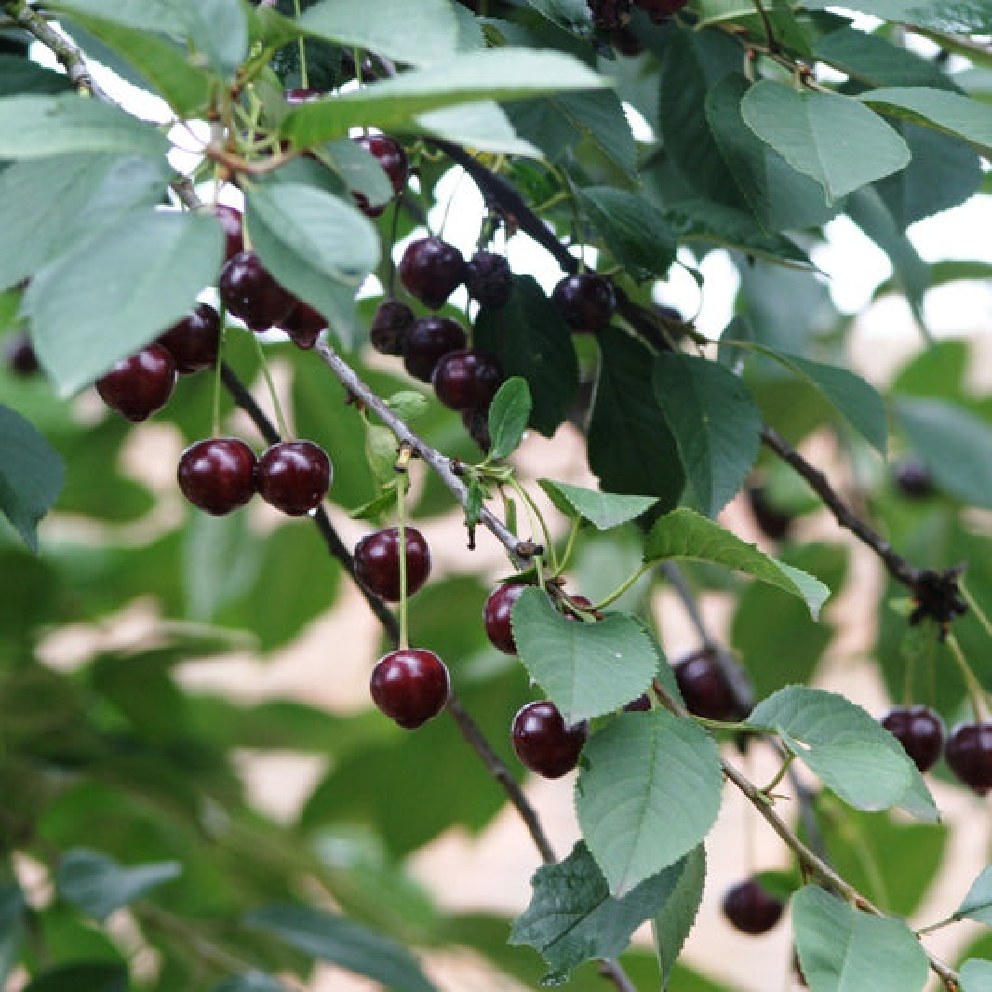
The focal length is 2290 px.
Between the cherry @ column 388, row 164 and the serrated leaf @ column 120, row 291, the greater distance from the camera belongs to the cherry.
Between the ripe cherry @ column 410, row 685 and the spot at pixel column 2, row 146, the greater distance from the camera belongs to the ripe cherry @ column 410, row 685.
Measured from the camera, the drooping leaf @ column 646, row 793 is 19.4 inches away.
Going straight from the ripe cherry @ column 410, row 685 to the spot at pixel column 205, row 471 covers 2.9 inches.
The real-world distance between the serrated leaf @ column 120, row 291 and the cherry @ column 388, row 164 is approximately 6.2 inches.
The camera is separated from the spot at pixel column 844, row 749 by 20.5 inches.
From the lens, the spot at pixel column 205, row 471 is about 21.9 inches away.
